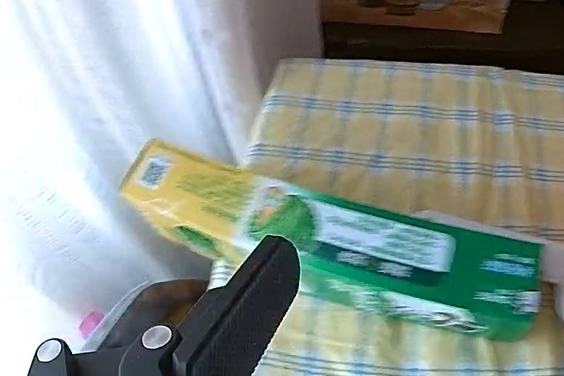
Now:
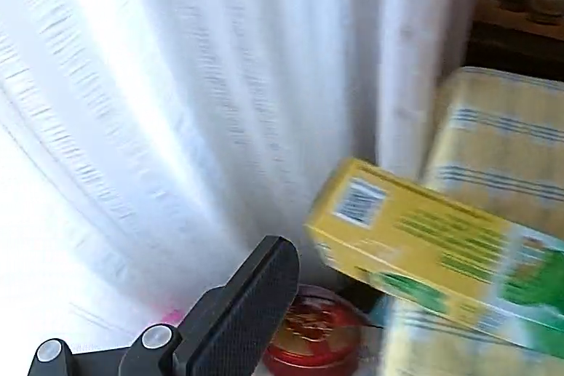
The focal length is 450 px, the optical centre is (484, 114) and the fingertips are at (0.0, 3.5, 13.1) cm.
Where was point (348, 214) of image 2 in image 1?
[146, 180]
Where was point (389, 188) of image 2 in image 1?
[175, 157]
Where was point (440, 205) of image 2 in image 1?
[209, 166]
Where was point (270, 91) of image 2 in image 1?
[122, 102]
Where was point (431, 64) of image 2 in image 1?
[236, 59]
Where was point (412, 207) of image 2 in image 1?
[189, 170]
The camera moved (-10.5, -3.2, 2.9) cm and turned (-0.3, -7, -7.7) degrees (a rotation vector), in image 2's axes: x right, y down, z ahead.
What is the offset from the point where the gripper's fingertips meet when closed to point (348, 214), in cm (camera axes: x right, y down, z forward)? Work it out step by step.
In image 1: (146, 180)
Lens distortion: too large to triangulate
Depth by eye: about 18.6 cm
Right of the camera: about -5.9 cm
Down from the camera: about 4.3 cm
Offset = (right, down, depth) - fingertips = (-5.9, 4.3, 18.6) - (0.0, 3.5, 13.1) = (-5.9, 0.8, 5.5) cm
Would the fingertips close on that exact spot? no
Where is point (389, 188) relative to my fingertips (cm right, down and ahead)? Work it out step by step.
In image 1: (175, 157)
Lens distortion: too large to triangulate
Depth by eye: about 19.8 cm
Right of the camera = (x - centre x) * depth / focal length = (389 - 484) * 19.8 / 450 = -4.2 cm
Down from the camera = (y - centre y) * depth / focal length = (188 - 114) * 19.8 / 450 = 3.3 cm
Offset = (right, down, depth) - fingertips = (-4.2, 3.3, 19.8) - (0.0, 3.5, 13.1) = (-4.2, -0.2, 6.7) cm
Would the fingertips close on that exact spot? no
